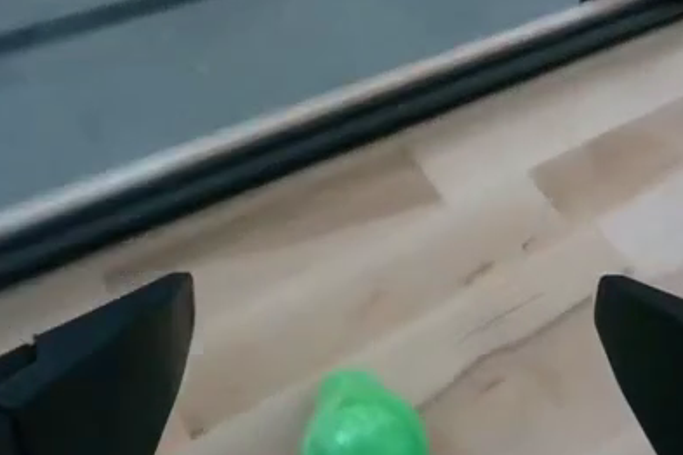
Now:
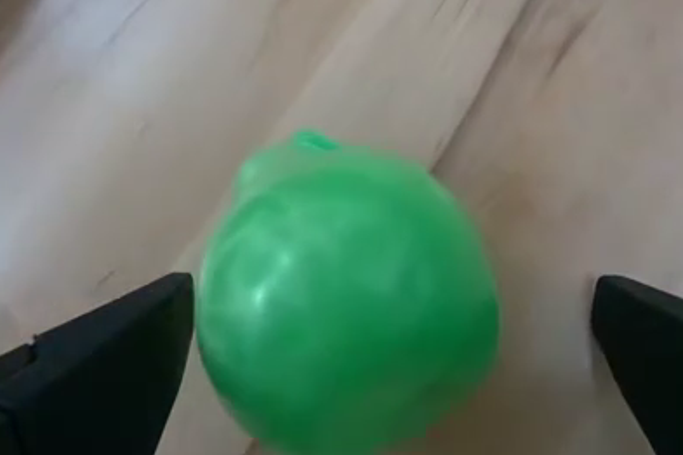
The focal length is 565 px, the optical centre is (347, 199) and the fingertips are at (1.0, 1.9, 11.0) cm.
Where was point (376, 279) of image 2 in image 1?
[389, 453]
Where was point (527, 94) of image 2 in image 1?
[467, 399]
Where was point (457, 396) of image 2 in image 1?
out of view
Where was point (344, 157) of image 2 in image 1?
[386, 391]
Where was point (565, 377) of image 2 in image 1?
out of view
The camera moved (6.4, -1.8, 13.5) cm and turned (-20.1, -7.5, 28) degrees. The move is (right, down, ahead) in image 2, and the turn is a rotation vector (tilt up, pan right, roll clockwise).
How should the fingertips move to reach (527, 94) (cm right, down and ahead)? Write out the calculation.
Same point in image 1: (467, 399)
Lens distortion: too large to triangulate
Estimated depth ~ 12.4 cm
Right of the camera = (x - centre x) * depth / focal length = (527 - 347) * 12.4 / 565 = 4.0 cm
Down from the camera = (y - centre y) * depth / focal length = (94 - 199) * 12.4 / 565 = -2.3 cm
From the fingertips = (right, down, depth) - fingertips = (4.0, -2.3, 12.4) - (1.0, 1.9, 11.0) = (3.0, -4.2, 1.4) cm
Would the fingertips close on that exact spot? no
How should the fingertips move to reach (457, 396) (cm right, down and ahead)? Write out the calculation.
Same point in image 1: out of view, so can't triangulate
Estimated depth ~ 9.2 cm
Right of the camera = (x - centre x) * depth / focal length = (457 - 347) * 9.2 / 565 = 1.8 cm
Down from the camera = (y - centre y) * depth / focal length = (396 - 199) * 9.2 / 565 = 3.2 cm
From the fingertips = (right, down, depth) - fingertips = (1.8, 3.2, 9.2) - (1.0, 1.9, 11.0) = (0.8, 1.3, -1.8) cm
Would the fingertips close on that exact spot? yes
